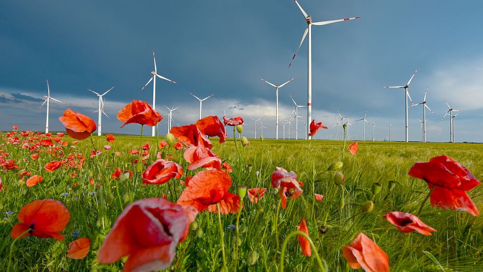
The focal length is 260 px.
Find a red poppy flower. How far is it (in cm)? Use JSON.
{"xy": [447, 183], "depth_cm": 26.7}
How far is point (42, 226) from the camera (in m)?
0.258
